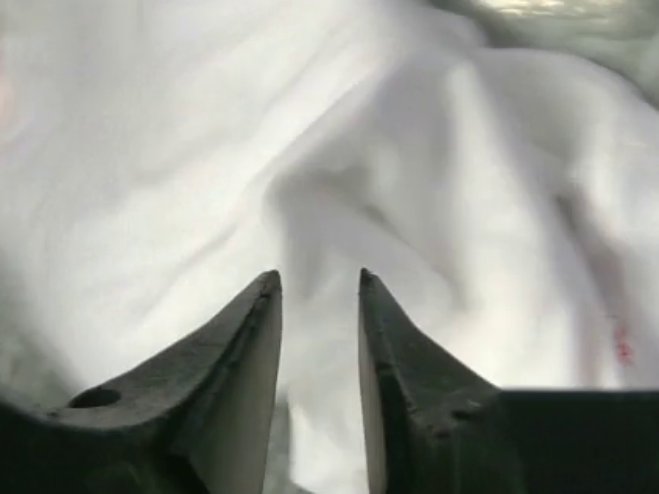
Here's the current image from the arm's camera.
Which object, point [103, 64] or point [21, 148], has more distance to the camera? Point [21, 148].
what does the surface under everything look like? a greyish-green surface
Could you tell me how far apart point [532, 106] and the rumpled cloth at [298, 92] really are in inches? About 4.0 inches.
From the camera's point of view, is point [136, 64] or the rumpled cloth at [298, 92] farther away? Point [136, 64].
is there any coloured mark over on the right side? yes, there's a small red mark near the right edge.
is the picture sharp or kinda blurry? it's pretty blurry, especially beyond the gripper's fingers.
